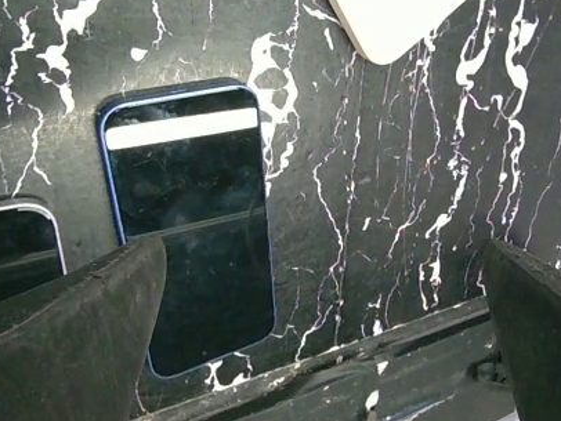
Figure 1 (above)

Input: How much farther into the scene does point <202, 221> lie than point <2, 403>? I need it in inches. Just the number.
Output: 7
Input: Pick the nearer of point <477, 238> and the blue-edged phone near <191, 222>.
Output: blue-edged phone near <191, 222>
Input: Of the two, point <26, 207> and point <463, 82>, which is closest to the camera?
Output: point <26, 207>
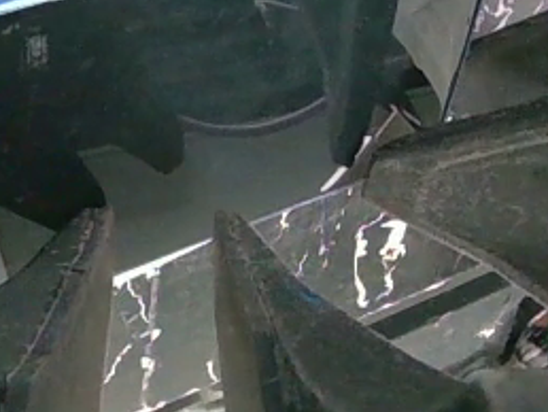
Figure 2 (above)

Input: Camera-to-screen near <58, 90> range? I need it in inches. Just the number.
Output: 5
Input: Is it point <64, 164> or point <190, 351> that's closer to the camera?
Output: point <64, 164>
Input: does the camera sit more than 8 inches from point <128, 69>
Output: no
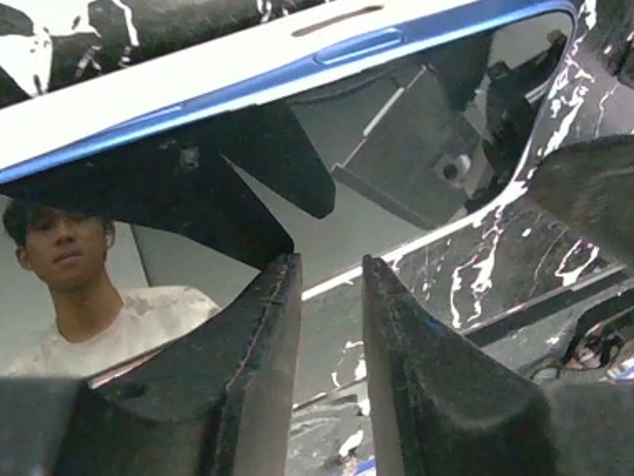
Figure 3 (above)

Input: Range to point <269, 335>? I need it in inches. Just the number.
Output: 4
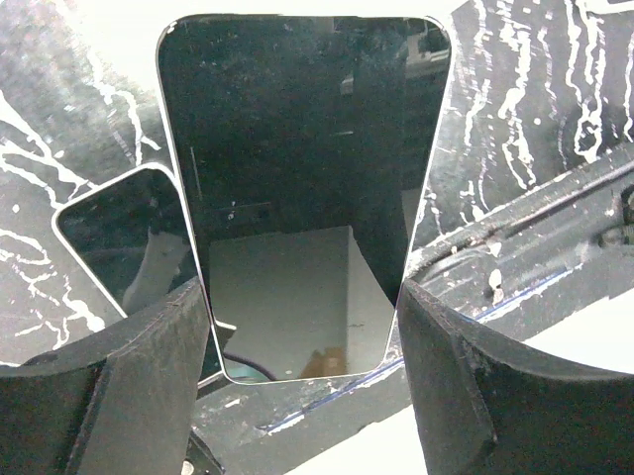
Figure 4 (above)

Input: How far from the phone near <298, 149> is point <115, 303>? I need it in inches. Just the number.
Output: 7
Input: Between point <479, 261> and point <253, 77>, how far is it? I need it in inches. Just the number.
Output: 11
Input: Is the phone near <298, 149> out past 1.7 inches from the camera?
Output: yes
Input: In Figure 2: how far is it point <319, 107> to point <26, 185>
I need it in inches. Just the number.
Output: 2
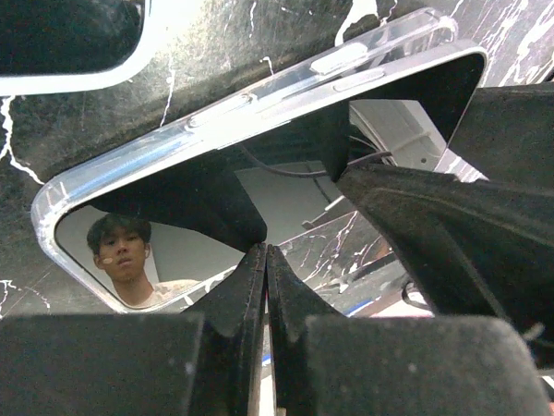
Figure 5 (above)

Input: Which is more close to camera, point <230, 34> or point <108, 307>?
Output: point <230, 34>
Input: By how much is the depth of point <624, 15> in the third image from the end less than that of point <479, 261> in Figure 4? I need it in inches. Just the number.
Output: 6
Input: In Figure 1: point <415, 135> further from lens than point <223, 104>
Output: yes
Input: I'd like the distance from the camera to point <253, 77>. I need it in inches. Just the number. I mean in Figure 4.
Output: 4
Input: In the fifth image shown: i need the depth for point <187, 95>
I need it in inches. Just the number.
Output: 4
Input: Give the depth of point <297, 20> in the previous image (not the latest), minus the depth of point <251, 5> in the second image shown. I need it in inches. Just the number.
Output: -2
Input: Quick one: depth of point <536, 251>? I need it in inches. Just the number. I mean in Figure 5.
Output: 3
